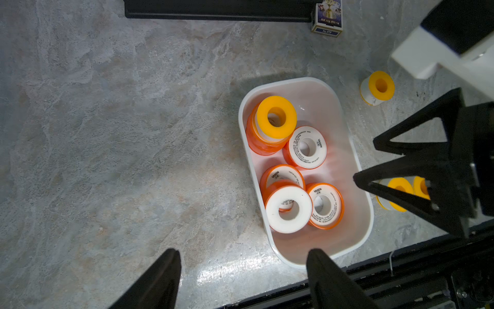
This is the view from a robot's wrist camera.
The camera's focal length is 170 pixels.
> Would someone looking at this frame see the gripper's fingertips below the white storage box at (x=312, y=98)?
yes
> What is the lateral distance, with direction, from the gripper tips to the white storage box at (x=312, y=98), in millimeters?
right: 119 mm
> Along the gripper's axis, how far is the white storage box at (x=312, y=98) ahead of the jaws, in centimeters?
approx. 24.8 cm
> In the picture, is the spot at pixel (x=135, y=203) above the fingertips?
yes
